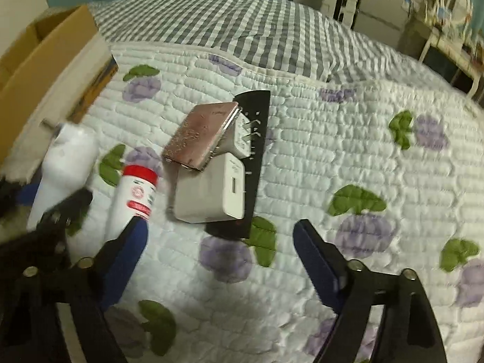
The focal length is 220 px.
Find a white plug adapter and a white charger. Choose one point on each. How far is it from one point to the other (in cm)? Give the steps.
White plug adapter: at (235, 140), depth ≈ 17.2 cm
White charger: at (210, 194), depth ≈ 15.8 cm
Gap in the image plane ≈ 4.5 cm
Depth gap = 17.2 - 15.8 = 1.4 cm
Total distance = √(gap in the image plane² + depth gap²) = √(4.5² + 1.4²) = 4.7 cm
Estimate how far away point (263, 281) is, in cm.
14.7
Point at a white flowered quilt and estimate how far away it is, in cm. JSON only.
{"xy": [208, 307], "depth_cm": 13.9}
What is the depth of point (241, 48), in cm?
25.0
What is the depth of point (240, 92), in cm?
23.5
